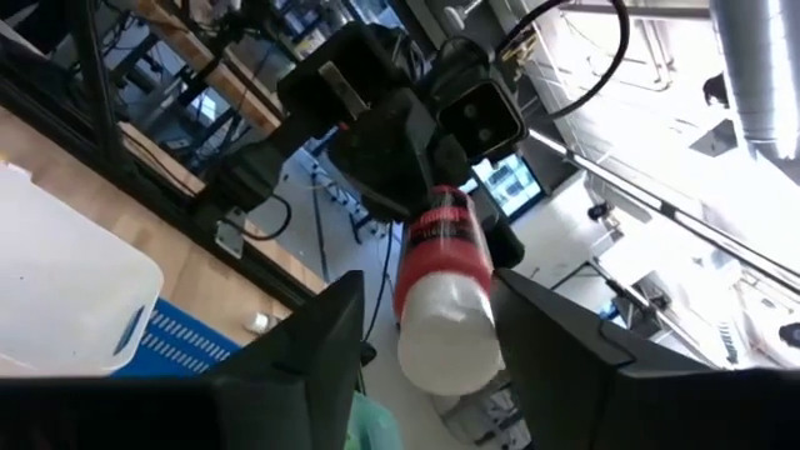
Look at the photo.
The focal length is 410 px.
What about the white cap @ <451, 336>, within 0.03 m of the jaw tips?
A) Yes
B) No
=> A
